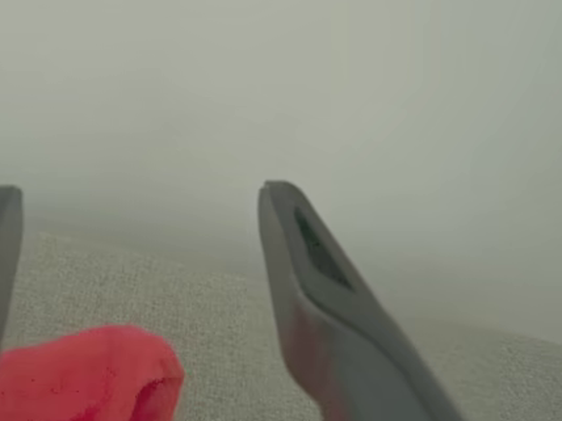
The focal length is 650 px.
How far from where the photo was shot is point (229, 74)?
376mm

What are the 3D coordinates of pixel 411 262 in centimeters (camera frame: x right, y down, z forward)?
(8.8, 3.5, 46.6)

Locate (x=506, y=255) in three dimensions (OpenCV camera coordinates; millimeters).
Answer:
(148, 29, 462)

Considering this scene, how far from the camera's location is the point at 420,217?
1.451 ft

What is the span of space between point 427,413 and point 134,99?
0.34 m

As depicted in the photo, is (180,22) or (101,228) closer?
(180,22)

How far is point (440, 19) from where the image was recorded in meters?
0.36

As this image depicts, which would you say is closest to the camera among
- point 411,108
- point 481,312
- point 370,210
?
point 411,108

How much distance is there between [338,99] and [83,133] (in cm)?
16.0

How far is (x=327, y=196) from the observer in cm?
43.2

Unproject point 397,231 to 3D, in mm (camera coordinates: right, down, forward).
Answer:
(76, 13, 450)

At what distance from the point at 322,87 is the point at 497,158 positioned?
11.7 cm

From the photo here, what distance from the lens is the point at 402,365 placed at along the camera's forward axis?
0.08 meters

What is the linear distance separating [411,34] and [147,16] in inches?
5.76

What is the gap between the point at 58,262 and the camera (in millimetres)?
296

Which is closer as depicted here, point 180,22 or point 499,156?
point 180,22

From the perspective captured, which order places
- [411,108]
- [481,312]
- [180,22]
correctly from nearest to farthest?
[180,22] → [411,108] → [481,312]

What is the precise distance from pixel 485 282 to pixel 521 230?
0.163ft

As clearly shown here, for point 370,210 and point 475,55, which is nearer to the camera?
point 475,55

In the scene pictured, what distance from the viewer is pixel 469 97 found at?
0.39 meters

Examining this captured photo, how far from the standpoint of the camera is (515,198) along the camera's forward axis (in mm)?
435

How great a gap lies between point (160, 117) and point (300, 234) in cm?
30.9

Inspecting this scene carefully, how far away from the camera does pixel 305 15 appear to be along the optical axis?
356 millimetres
